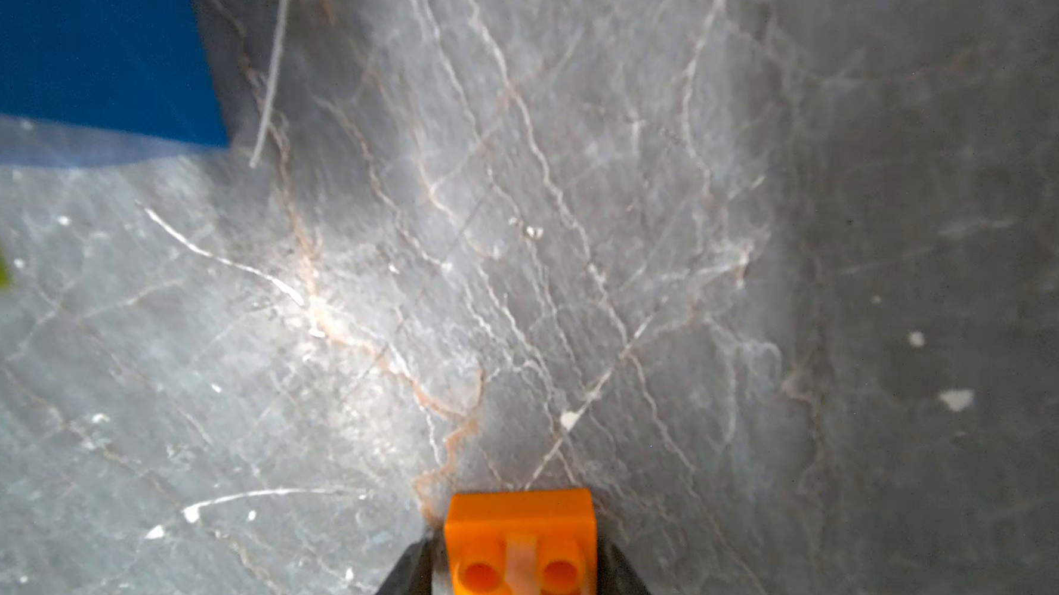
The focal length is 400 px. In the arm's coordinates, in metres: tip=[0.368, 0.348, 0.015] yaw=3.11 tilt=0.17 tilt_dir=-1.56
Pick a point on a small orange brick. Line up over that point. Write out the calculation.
Small orange brick: pixel (525, 594)
Going straight down, the gripper lands at: (520, 563)
Offset right in the image ≈ 0.001 m
Offset up in the image ≈ 0.000 m
Image right, in the arm's axes = (cos(yaw), sin(yaw)) = (cos(3.11), sin(3.11)) = (-1.000, 0.032)
Image up, in the arm's axes = (-sin(yaw), cos(yaw)) = (-0.032, -1.000)
Move = offset right × image right + offset up × image up = 0.001 × (-1.000, 0.032) + 0.000 × (-0.032, -1.000) = (-0.001, 0.000) m
Goal = tip + move = (0.368, 0.348) + (-0.001, 0.000) = (0.367, 0.348) m
Distance to move = √((-0.001)² + 0.000²) = 0.001 m
Lined up before moving (within 0.02 m)? 0.001 < 0.02, so yes
